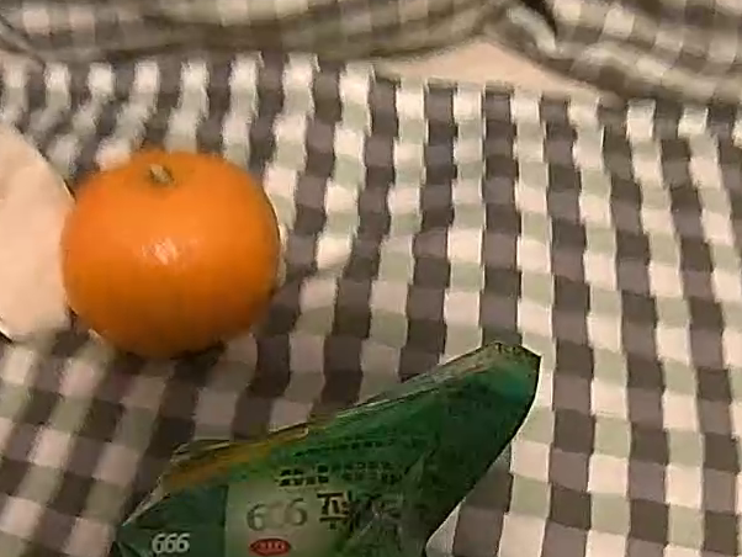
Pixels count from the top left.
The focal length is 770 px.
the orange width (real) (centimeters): 5.4
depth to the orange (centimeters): 17.3
